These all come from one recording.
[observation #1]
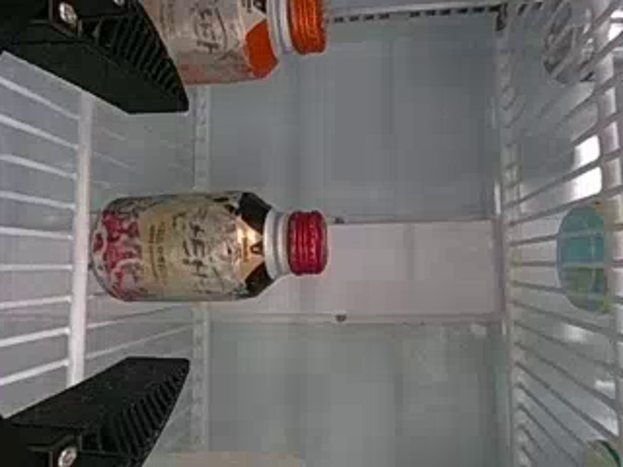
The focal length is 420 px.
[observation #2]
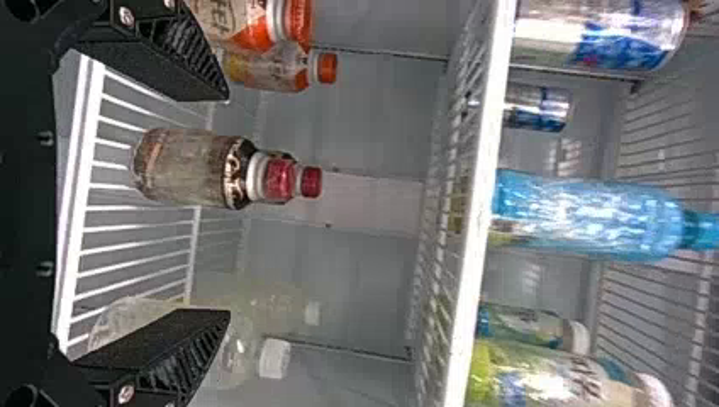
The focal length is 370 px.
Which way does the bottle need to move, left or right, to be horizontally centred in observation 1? Right
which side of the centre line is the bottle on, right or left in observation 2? Left
